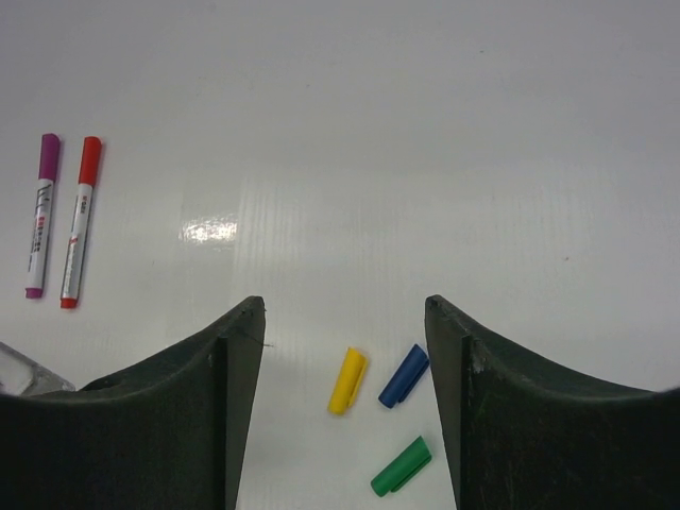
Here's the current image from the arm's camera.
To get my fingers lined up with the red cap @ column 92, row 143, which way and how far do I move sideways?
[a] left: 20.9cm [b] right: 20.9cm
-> a
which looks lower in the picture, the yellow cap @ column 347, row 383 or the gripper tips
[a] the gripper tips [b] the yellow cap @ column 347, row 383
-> b
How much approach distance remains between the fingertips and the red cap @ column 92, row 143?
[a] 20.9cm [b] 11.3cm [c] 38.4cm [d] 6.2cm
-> a
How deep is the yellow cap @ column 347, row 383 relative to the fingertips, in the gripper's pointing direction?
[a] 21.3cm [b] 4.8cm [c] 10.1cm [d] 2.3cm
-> d
